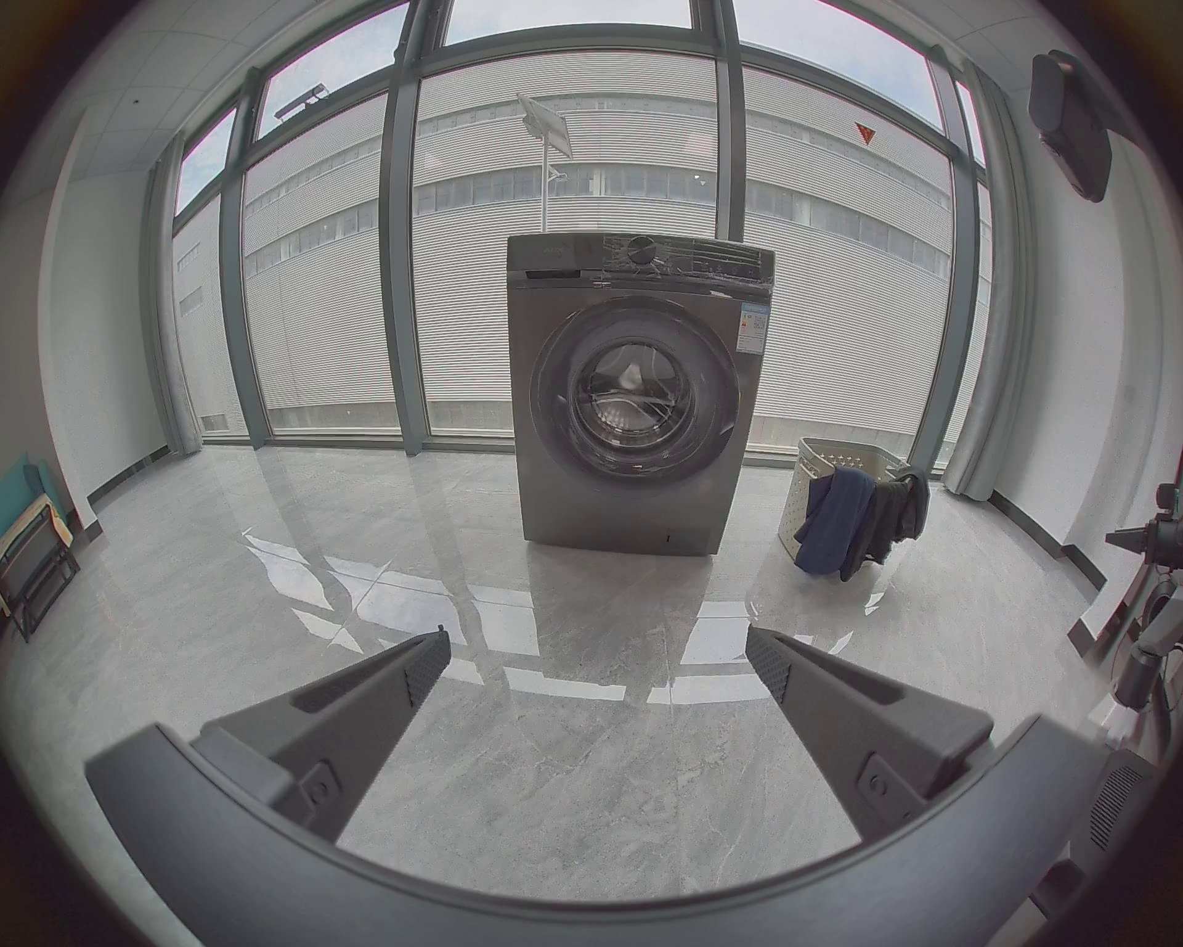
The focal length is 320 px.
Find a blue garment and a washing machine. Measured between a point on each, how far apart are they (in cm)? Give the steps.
Blue garment: pixel (840, 498), depth ≈ 69.8 cm
Washing machine: pixel (638, 336), depth ≈ 66.7 cm
Gap in the image plane ≈ 65.0 cm
Depth gap = 69.8 - 66.7 = 3.1 cm
Distance = sqrt(gap in the image plane^2 + depth gap^2) = sqrt(65.0^2 + 3.1^2) = 65.1 cm
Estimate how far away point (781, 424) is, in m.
1.50
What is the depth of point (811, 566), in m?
0.77
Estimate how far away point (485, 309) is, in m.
1.34
